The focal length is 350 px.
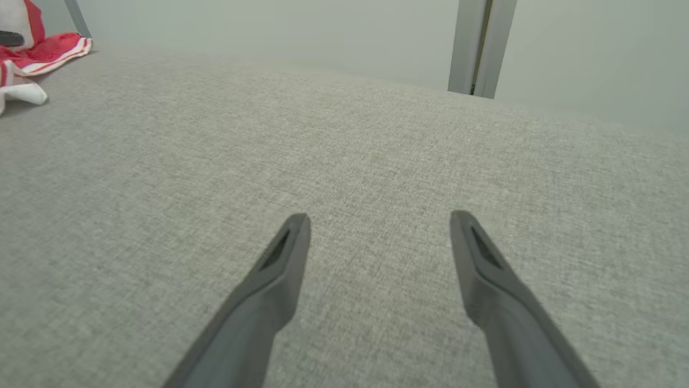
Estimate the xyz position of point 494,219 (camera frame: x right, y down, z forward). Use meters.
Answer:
(0.060, 0.010, 0.137)

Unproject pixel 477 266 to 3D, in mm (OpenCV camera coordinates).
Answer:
(32, 17, 82)

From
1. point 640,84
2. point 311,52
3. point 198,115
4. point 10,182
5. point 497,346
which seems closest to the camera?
point 497,346

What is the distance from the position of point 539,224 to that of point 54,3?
3.927ft

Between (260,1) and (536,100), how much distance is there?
507 millimetres

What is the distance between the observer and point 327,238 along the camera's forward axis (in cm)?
13.3

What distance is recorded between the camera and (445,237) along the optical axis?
13.0 cm

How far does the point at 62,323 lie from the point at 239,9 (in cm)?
69.7

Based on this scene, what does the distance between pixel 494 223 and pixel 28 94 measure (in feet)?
0.988

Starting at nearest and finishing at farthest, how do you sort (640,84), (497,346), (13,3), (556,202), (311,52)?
(497,346) < (556,202) < (13,3) < (640,84) < (311,52)

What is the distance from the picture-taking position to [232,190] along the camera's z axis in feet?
0.519

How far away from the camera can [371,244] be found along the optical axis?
5.06 inches

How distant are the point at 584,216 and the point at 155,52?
1.278 feet

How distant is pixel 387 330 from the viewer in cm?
10.2

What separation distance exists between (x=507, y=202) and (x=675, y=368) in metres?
0.076

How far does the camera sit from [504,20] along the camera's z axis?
474 millimetres

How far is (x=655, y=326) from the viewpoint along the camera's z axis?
0.325 feet

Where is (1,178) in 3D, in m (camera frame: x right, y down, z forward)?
(-0.169, -0.008, 0.176)

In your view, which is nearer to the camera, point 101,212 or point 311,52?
point 101,212

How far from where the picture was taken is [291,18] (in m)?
0.635

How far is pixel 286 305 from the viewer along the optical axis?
8.4cm

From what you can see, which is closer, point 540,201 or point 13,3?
point 540,201

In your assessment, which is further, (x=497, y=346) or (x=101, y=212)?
(x=101, y=212)
